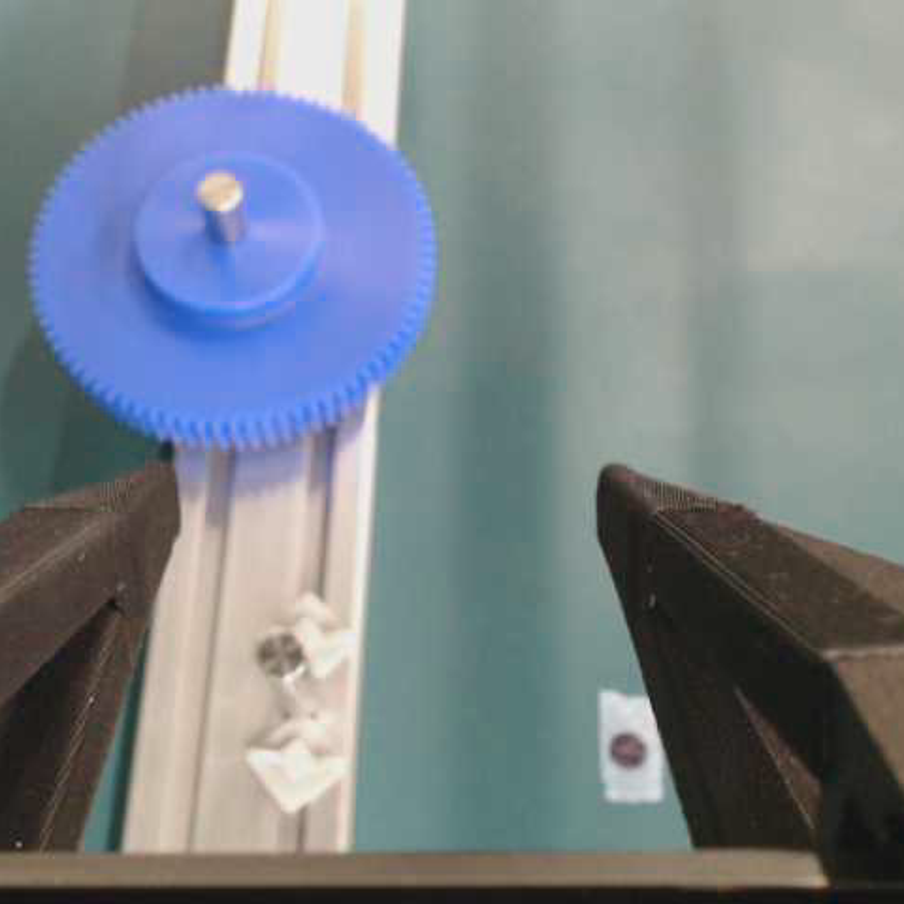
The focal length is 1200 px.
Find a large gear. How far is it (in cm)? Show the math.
Position in the image: (213, 343)
Edges: (33, 249), (432, 287)
Apparent size = √((432 − 33)² + (287 − 249)²) = 401 px
Actual size ≈ 12.4 cm
Depth = focal length × actual size / apparent size = 1200 × 12.4 / 401 = 37.1 cm
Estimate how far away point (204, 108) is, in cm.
38.6
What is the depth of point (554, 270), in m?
0.44
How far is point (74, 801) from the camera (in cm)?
12.9
